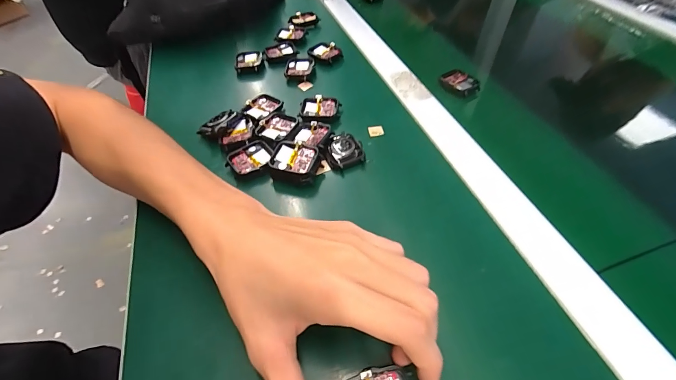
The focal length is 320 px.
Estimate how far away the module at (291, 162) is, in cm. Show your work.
Endpoints: (268, 164), (320, 163)
True size ≈ 5.0 cm
Apparent size = √((320 - 268)² + (164 - 163)²) = 52 px
Depth = focal length × true size / apparent size = 320 × 5.0 / 52 = 30.8 cm
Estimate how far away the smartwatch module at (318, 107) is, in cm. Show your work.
Endpoints: (301, 105), (339, 109)
True size ≈ 4.5 cm
Apparent size = √((339 - 301)² + (109 - 105)²) = 38 px
Depth = focal length × true size / apparent size = 320 × 4.5 / 38 = 37.9 cm
